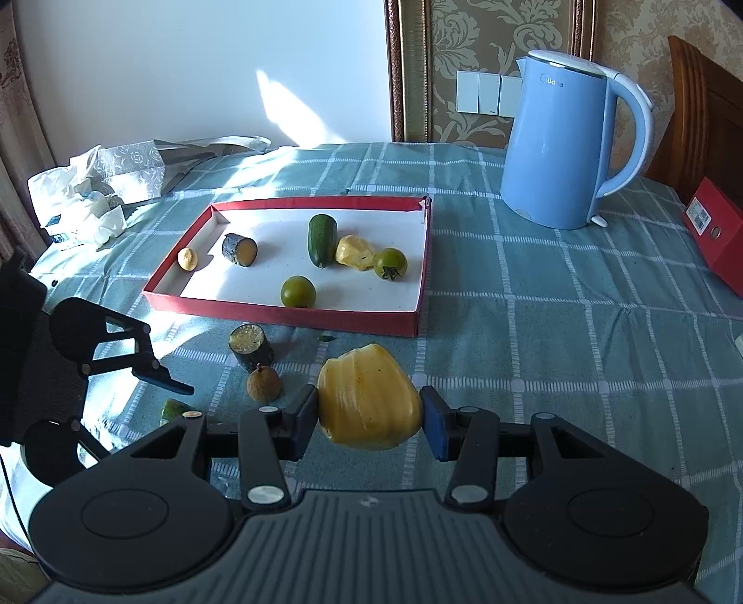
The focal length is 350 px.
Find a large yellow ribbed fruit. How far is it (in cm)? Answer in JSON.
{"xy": [368, 404], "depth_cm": 12.9}
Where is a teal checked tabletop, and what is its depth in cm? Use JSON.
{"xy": [557, 302], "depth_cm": 33.3}
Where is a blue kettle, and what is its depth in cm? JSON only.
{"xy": [566, 144], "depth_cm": 34.3}
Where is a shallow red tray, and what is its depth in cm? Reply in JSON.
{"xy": [297, 317], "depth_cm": 32.0}
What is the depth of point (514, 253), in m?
0.389
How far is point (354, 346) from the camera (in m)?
0.320
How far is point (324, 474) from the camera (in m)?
0.243
